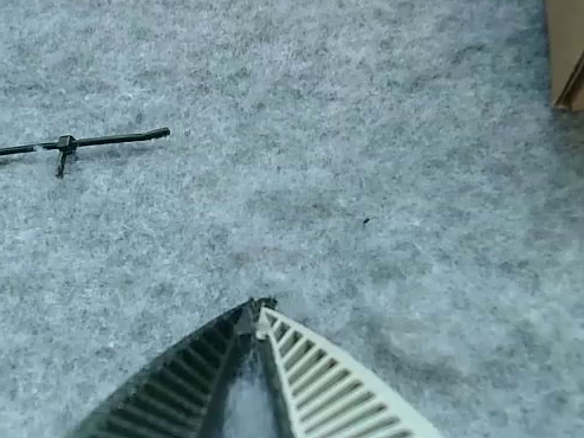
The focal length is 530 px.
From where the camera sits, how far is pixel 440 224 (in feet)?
0.473

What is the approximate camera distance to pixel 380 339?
0.137 meters

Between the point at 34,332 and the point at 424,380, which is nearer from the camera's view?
the point at 424,380

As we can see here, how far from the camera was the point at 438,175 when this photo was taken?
149 mm

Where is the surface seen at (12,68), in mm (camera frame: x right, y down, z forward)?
(-99, -53, 187)

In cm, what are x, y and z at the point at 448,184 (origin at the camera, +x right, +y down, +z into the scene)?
(4.2, -0.9, 14.8)

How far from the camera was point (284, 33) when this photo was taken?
17.2 cm

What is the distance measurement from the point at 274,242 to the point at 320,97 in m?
0.047

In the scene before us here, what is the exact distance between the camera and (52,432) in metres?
0.143

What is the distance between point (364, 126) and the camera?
15.7 cm

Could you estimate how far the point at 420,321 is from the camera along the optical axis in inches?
5.38

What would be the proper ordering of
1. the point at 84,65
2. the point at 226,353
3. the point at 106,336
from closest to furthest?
the point at 226,353
the point at 106,336
the point at 84,65

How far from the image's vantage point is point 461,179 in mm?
147

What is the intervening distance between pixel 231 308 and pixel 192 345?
0.034m

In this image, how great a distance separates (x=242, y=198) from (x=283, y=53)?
4.9cm

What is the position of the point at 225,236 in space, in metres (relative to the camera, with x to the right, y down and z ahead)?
(-0.019, 0.005, 0.153)

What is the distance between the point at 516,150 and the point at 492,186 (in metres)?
0.012

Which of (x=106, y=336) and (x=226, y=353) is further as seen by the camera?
(x=106, y=336)

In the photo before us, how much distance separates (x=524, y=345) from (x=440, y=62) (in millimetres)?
82

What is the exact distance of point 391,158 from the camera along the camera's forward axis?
0.501ft

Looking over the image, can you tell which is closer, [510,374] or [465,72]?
[510,374]

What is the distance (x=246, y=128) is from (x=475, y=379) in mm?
94

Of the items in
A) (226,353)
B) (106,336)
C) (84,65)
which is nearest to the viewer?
(226,353)
